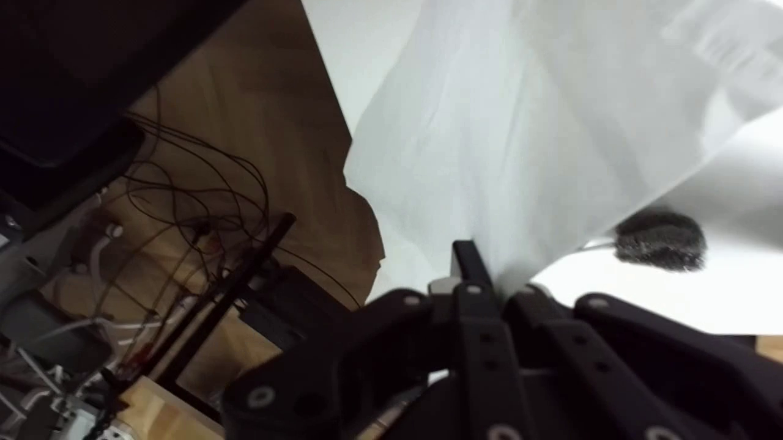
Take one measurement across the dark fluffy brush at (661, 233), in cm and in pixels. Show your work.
Actual size ≈ 6.9 cm
Opposite edges: (656, 266), (665, 211)
Apparent size = √((665 − 656)² + (266 − 211)²) = 56 px
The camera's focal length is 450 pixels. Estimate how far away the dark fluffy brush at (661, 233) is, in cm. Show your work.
Distance = focal length × actual size / apparent size = 450 × 6.9 / 56 = 55.4 cm
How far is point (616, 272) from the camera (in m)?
0.613
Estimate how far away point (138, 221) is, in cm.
206.1
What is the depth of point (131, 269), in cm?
231.9
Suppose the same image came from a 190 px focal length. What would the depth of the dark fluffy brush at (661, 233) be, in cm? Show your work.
Distance = focal length × actual size / apparent size = 190 × 6.9 / 56 = 23.4 cm
